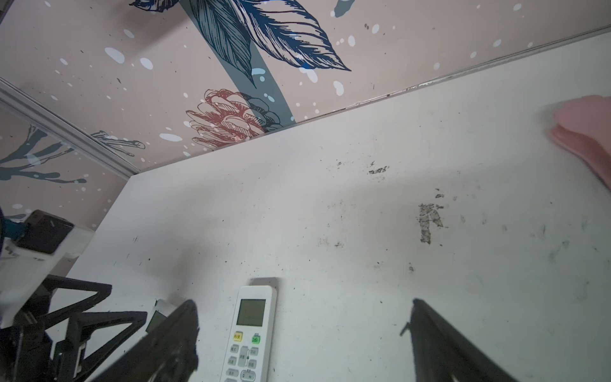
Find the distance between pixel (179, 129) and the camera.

56.7 cm

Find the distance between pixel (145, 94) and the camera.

49.6 cm

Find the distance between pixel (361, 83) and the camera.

39.8 cm

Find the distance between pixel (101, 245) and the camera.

54.3 cm

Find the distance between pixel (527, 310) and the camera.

17.3 cm

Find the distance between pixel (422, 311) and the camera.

8.4 cm

